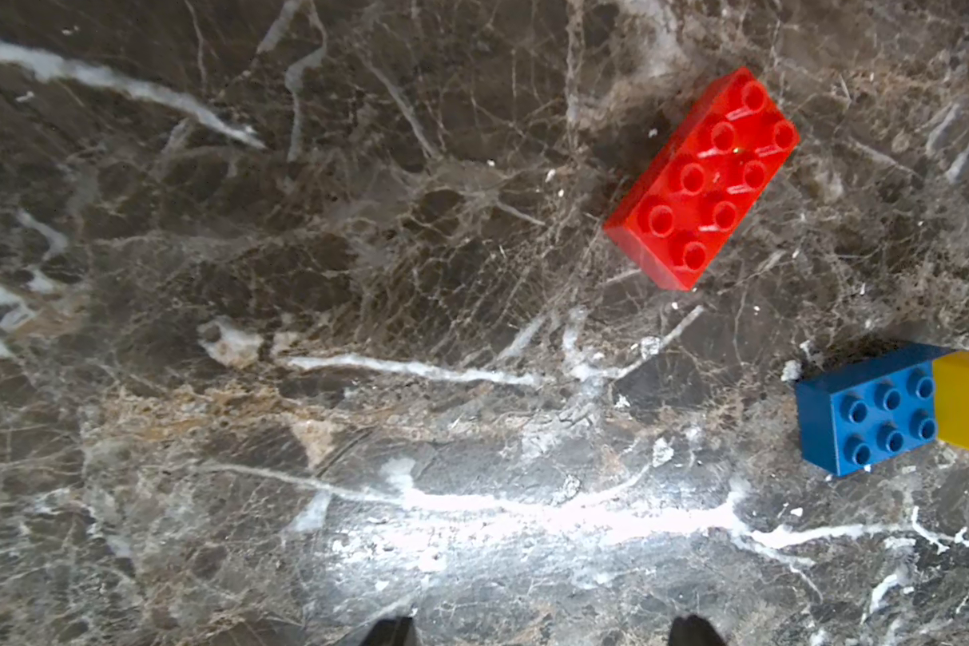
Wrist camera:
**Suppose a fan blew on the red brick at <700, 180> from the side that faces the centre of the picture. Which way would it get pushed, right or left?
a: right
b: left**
a

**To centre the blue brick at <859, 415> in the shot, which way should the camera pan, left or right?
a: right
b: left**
a

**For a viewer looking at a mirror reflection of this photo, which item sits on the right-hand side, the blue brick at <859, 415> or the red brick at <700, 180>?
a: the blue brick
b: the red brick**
b

